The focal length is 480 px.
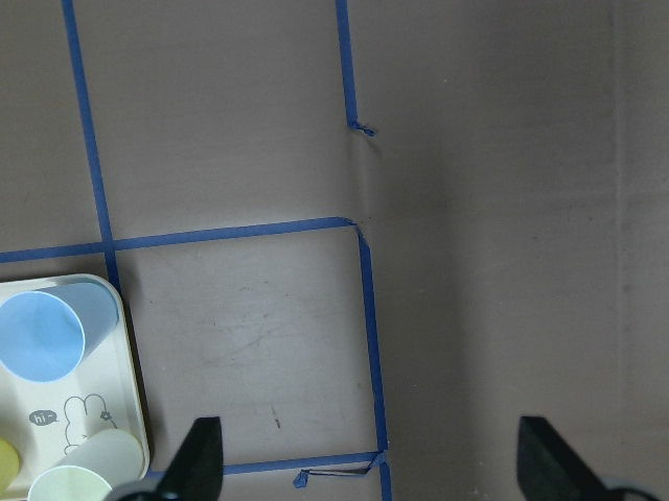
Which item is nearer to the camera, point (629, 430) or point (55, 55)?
point (55, 55)

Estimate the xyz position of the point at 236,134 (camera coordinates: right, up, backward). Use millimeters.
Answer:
(-91, 108, -440)

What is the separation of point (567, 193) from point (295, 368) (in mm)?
304

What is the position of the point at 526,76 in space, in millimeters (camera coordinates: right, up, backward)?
(169, 157, -432)

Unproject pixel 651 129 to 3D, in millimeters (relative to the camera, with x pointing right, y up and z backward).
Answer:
(286, 112, -439)

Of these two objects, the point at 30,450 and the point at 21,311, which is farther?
the point at 30,450

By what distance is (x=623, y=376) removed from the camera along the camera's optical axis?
0.472m

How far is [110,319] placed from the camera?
0.441 meters

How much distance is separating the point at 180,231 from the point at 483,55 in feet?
1.042

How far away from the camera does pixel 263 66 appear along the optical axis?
432mm

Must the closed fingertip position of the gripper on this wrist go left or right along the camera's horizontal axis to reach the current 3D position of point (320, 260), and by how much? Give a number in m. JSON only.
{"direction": "left", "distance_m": 0.028}

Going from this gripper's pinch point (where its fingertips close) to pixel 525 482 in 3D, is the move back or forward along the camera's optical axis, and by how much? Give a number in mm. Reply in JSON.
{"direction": "back", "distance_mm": 19}

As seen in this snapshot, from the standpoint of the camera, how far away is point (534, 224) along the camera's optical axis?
45.1cm

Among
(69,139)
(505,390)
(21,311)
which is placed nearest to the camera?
(21,311)

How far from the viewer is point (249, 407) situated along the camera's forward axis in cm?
47.8

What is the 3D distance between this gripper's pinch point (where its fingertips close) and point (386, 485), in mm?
376

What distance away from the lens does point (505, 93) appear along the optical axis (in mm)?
434

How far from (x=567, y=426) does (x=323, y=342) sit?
10.07 inches

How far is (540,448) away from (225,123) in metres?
0.385

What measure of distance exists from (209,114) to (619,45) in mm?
370

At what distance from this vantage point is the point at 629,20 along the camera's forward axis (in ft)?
1.395

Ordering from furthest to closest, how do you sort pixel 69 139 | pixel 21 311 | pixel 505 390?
pixel 505 390 → pixel 69 139 → pixel 21 311

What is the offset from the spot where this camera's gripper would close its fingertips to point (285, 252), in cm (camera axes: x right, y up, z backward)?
(-6.1, 5.8, -29.5)

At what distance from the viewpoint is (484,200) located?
0.448 metres

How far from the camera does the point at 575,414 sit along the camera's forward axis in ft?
1.568

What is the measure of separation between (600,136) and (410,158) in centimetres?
17.3

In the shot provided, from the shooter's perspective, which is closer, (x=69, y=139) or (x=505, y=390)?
(x=69, y=139)
